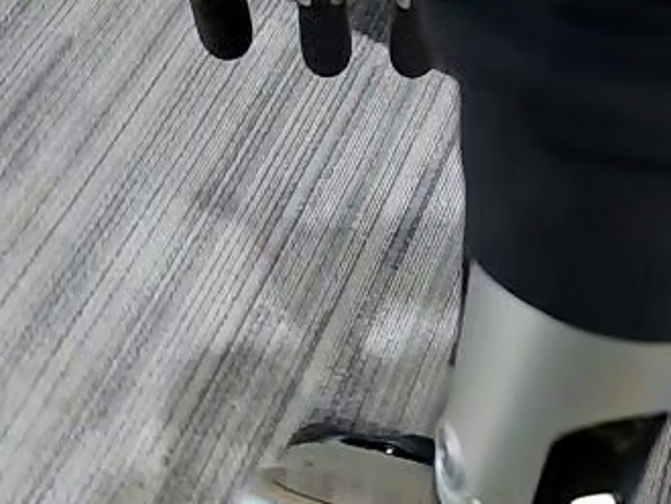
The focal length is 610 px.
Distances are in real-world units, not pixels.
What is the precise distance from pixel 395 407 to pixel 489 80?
1.446 feet

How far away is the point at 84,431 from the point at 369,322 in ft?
0.73

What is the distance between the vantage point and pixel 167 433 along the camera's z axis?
18.75 inches

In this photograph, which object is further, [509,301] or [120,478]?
[120,478]

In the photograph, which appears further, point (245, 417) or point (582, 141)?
point (245, 417)

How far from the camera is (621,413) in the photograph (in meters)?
0.08

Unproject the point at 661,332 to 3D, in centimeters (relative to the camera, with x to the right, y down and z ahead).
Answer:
(3.8, 0.9, 6.9)

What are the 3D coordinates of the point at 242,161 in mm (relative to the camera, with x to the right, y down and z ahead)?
(-80, -80, 544)

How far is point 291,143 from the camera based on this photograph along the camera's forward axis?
55.0 centimetres

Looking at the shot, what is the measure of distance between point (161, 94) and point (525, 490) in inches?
21.00

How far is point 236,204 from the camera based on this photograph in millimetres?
531

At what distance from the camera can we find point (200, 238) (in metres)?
0.52

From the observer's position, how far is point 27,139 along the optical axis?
549 millimetres

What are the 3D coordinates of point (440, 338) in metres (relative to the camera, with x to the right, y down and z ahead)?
(0.086, 0.070, 0.496)

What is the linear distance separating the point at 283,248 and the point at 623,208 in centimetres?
46.3

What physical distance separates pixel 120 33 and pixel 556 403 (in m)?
0.59

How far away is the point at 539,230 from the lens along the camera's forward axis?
0.07 metres

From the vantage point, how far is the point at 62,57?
573 millimetres

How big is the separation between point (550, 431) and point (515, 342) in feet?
0.05

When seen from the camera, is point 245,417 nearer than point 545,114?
No

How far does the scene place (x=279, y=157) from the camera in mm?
546
